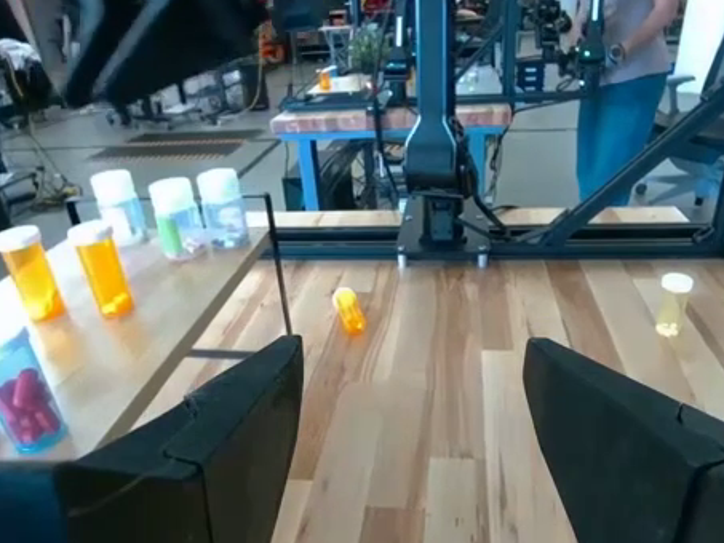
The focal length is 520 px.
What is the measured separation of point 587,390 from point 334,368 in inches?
17.99

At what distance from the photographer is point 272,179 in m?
3.472

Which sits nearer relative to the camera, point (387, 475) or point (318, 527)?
point (318, 527)

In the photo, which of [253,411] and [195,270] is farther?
[195,270]

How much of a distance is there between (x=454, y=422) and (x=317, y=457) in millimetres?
121

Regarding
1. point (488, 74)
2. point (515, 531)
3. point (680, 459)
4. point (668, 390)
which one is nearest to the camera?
point (680, 459)

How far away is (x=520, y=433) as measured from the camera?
427mm

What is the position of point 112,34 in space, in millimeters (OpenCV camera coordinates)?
(-123, -117, 258)

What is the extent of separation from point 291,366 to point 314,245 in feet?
2.210

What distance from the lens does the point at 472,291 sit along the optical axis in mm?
635

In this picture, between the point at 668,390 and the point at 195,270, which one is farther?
the point at 668,390

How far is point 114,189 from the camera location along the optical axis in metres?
0.455

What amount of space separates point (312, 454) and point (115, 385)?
18.7cm

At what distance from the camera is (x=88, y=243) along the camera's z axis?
33.7cm

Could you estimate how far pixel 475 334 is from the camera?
556mm

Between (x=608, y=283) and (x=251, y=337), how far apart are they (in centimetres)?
43.3

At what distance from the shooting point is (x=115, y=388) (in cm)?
29.4

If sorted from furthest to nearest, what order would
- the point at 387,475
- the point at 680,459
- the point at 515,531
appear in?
the point at 387,475
the point at 515,531
the point at 680,459

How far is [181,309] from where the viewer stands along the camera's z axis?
1.199 feet

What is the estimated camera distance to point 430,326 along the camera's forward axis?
57.9 cm

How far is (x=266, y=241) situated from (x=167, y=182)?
0.317ft

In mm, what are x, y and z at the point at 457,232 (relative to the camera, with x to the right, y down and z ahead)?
(132, -54, 709)

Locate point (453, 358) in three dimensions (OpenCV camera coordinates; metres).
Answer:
(0.092, 0.088, 0.523)
